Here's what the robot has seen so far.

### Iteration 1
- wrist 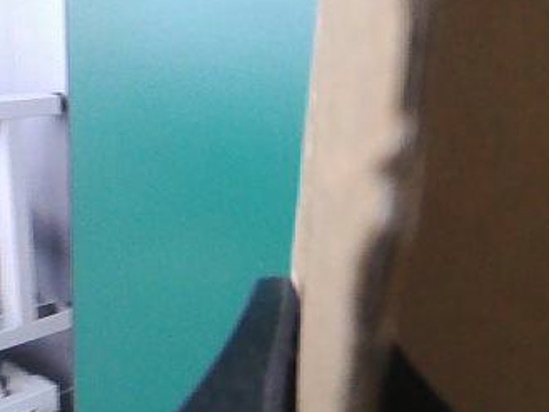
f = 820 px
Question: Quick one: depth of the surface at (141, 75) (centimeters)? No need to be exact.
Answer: 48


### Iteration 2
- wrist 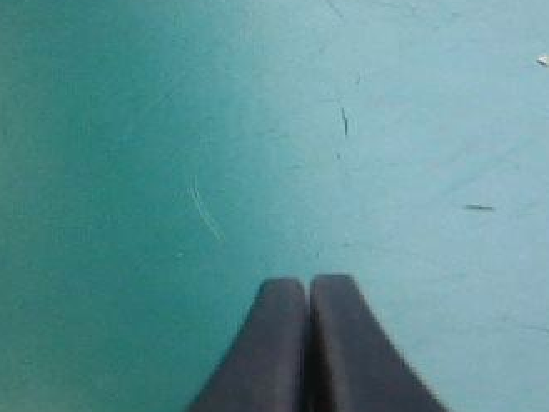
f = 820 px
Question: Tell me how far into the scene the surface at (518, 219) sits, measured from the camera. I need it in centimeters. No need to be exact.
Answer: 25

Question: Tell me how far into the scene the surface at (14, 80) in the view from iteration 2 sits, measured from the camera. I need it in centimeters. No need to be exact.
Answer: 28

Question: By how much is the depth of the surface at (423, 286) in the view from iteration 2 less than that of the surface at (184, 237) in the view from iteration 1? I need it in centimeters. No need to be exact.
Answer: 22

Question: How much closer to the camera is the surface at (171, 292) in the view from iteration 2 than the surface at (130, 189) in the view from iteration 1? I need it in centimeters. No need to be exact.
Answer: 25

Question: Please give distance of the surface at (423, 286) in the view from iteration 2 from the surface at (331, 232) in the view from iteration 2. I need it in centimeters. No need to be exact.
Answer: 3

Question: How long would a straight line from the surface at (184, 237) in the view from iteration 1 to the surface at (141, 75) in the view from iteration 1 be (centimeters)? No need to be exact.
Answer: 10

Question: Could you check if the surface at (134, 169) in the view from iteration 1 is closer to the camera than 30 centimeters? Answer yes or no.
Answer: no

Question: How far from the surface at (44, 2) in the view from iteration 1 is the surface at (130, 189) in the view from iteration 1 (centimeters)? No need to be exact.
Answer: 145

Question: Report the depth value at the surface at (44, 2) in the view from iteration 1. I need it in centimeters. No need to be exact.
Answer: 182

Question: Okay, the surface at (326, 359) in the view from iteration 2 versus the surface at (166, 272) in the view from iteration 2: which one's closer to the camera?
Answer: surface at (326, 359) in the view from iteration 2

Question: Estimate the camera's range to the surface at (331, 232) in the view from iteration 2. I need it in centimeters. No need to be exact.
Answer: 26

